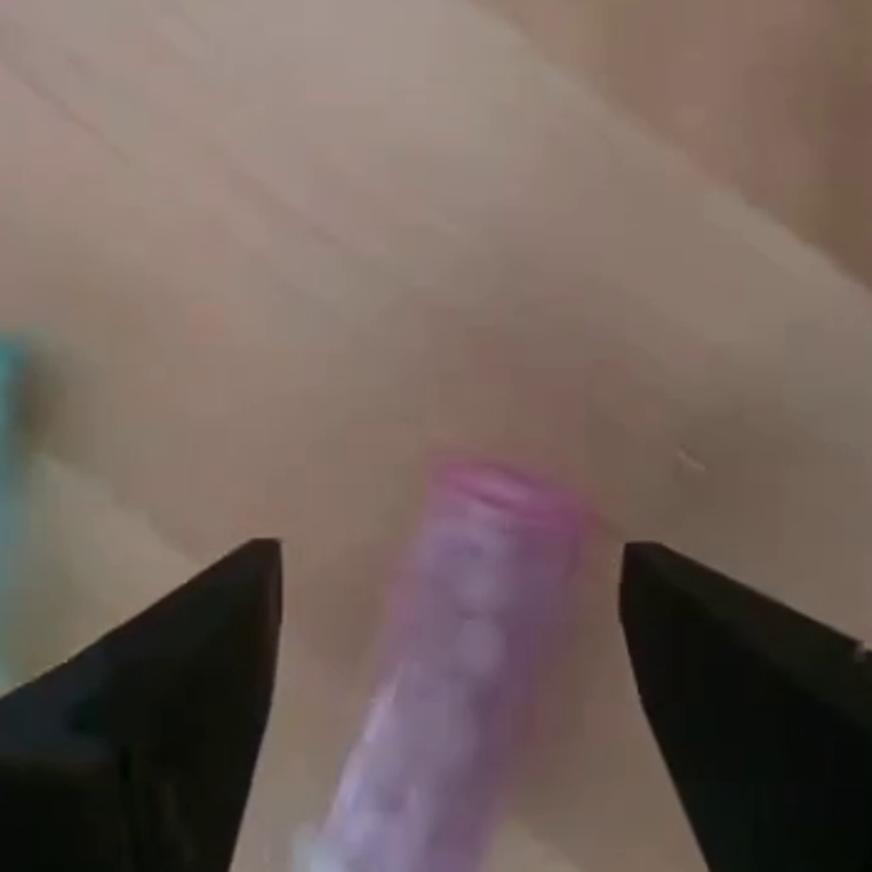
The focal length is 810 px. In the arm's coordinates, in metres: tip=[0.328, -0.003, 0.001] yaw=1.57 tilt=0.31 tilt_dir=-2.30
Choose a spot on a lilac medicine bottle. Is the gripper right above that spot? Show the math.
Lilac medicine bottle: at (462, 644)
Going straight down, the gripper lands at: (465, 558)
Error right in the image ≈ 0.000 m
Error up in the image ≈ -0.013 m
Image right, in the arm's axes = (cos(yaw), sin(yaw)) = (cos(1.57), sin(1.57)) = (0.001, 1.000)
Image up, in the arm's axes = (-sin(yaw), cos(yaw)) = (-1.000, 0.001)
Move = error right · image right + error up · image up = 0.000 · (0.001, 1.000) + (-0.013) · (-1.000, 0.001) = (0.013, 0.000) m
Goal = tip + move = (0.328, -0.003) + (0.013, 0.000) = (0.341, -0.003) m
Distance to move = √(0.013² + 0.000²) = 0.013 m
Lined up (within 0.02 m)? 0.013 < 0.02, so yes
